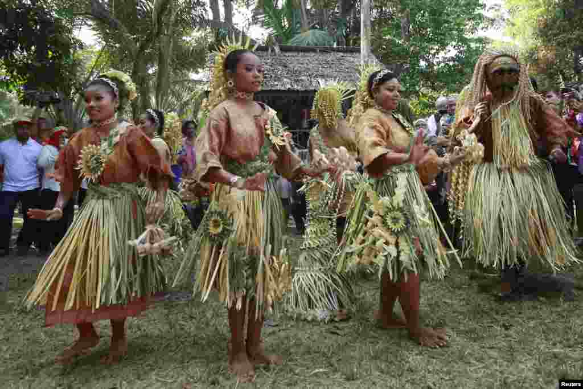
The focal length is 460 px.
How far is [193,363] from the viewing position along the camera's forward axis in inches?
111

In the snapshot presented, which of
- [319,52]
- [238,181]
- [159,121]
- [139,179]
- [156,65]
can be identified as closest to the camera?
[238,181]

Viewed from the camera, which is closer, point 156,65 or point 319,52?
point 319,52

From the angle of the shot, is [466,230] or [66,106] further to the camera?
[66,106]

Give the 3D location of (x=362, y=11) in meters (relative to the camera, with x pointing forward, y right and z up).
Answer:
(10.84, 1.65, 4.28)

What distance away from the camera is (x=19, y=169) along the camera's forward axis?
20.5 feet

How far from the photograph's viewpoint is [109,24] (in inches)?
509

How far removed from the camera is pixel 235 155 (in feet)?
8.34

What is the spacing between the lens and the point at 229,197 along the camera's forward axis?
2.54 m

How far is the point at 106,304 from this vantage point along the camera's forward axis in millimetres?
2709

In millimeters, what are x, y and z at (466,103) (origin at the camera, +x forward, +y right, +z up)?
(4023, 1511, 789)

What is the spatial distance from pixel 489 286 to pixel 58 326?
3.71 meters

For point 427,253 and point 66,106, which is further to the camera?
point 66,106

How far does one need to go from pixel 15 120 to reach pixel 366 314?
534cm

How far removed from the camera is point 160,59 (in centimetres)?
1149

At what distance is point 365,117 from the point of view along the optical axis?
3018 mm

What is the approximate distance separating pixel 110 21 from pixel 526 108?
12.1m

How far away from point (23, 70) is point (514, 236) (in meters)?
5.58

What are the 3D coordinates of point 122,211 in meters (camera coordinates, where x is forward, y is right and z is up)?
(2.81, -1.02, -0.10)

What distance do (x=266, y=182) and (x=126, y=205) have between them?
885 millimetres

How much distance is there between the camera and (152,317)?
3.75 meters

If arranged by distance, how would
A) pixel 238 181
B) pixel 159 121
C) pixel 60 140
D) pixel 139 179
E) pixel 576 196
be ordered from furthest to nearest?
pixel 60 140 > pixel 576 196 > pixel 159 121 > pixel 139 179 > pixel 238 181

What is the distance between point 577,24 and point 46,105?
14349 mm
